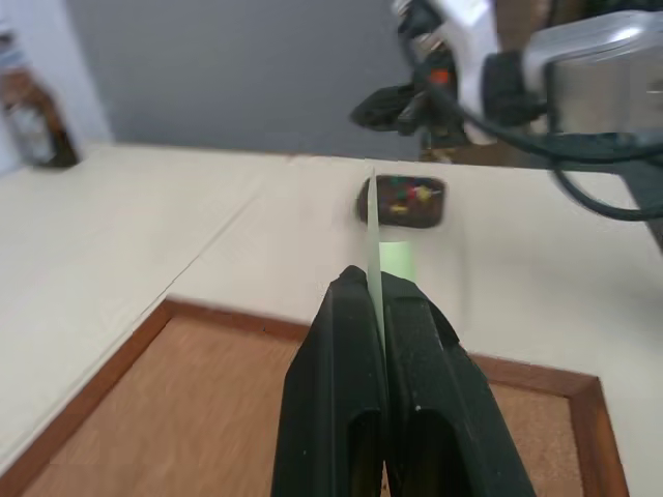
* **camera depth of the surface at (x=56, y=466):** 230mm.
* **the surface at (x=458, y=76) camera distance:** 253mm.
* **the surface at (x=58, y=375) vs the surface at (x=204, y=261) nearer camera:** The surface at (x=58, y=375).
* **extra camera distance the surface at (x=207, y=374) compared to the surface at (x=101, y=470):** 48mm.
